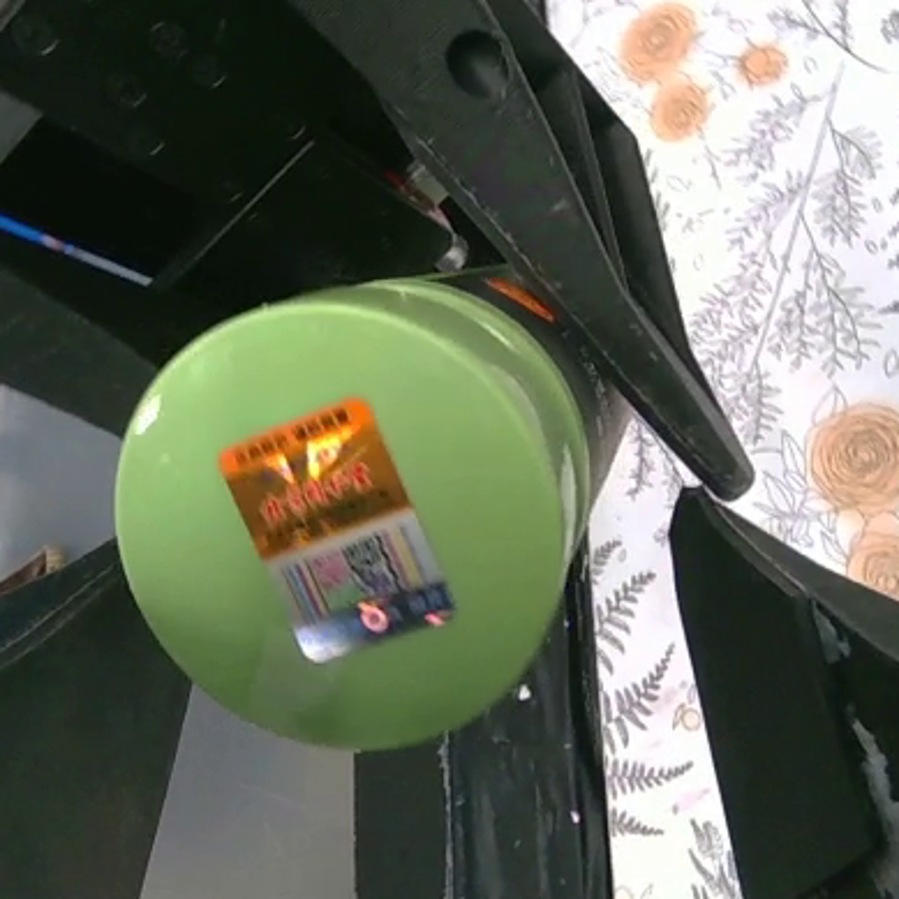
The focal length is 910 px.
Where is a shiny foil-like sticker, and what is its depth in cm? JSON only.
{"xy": [331, 521], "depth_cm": 9.5}
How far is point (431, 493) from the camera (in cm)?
9.2
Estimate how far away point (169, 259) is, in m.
0.17
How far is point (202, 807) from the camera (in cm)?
48.7
